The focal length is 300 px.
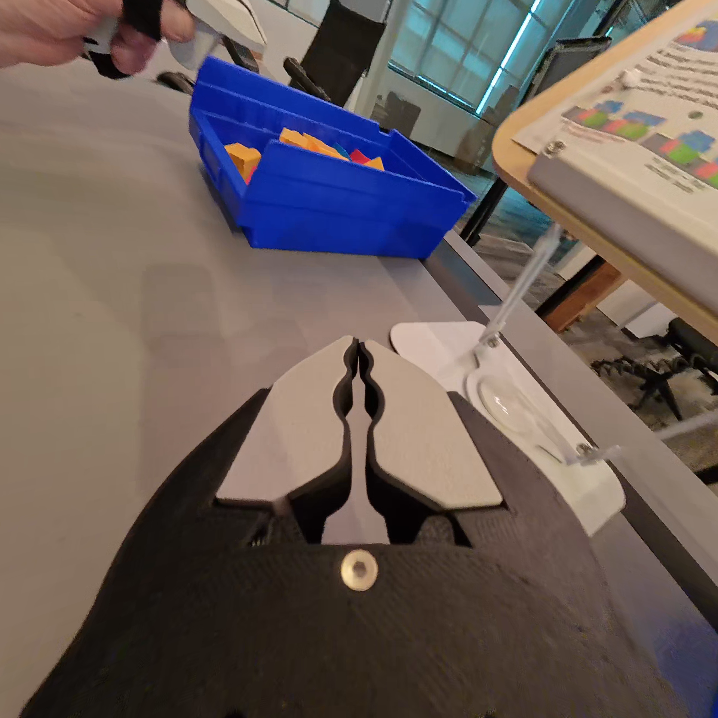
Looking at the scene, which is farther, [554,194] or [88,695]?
[554,194]

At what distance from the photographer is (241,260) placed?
0.934 ft

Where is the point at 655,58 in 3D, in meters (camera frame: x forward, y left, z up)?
(0.208, -0.205, 0.208)

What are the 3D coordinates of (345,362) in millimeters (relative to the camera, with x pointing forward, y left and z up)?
(110, 5, -1)

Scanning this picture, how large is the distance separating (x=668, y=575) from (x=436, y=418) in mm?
307

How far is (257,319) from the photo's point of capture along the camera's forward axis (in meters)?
0.244

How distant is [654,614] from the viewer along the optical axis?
20.8 cm

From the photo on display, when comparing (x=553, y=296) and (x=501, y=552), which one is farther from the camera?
(x=553, y=296)

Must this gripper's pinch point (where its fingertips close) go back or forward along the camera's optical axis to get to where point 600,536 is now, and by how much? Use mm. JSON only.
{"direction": "forward", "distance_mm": 90}

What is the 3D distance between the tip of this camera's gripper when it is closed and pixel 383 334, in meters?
0.153

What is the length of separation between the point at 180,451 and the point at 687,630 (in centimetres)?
35.8

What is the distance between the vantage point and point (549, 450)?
0.266 metres

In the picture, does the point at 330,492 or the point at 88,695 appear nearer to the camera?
the point at 88,695

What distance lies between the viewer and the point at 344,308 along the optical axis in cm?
30.0

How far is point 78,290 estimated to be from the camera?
19.9 cm

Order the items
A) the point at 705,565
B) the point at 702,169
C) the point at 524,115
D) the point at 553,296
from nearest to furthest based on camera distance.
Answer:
the point at 702,169
the point at 524,115
the point at 705,565
the point at 553,296

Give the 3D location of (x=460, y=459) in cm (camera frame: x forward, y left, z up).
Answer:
(7.4, -2.5, -2.5)

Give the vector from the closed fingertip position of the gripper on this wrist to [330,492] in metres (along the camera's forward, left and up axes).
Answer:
(-0.075, 0.007, -0.038)

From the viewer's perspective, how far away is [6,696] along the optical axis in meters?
0.096

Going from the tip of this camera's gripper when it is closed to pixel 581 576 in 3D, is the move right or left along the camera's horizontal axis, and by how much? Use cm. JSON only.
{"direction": "right", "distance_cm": 3.9}

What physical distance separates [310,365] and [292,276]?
216 mm

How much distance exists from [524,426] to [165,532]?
282mm

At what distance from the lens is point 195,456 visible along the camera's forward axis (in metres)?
0.074

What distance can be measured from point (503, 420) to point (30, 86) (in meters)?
0.616

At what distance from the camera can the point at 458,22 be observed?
438.5 cm

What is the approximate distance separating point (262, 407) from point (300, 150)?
23.7cm

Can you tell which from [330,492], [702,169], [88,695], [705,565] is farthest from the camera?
[705,565]
